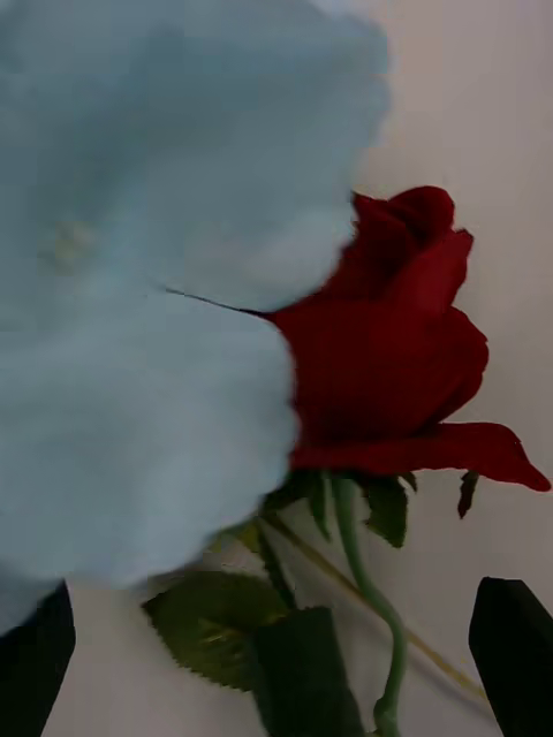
Between point (263,527) and point (492,86), the one that lies farther from the camera is point (492,86).
Of point (530,317) and point (256,721), the shallower in depth is point (256,721).
The image puts point (414,701) at a depth of 14.7 centimeters.
Point (476,33) is at a depth of 17.9 centimeters.
Point (377,98) has a depth from the camera of 16.6 centimeters.
The segment joining point (476,33) and point (530,317) has a length of 11.7 centimeters.
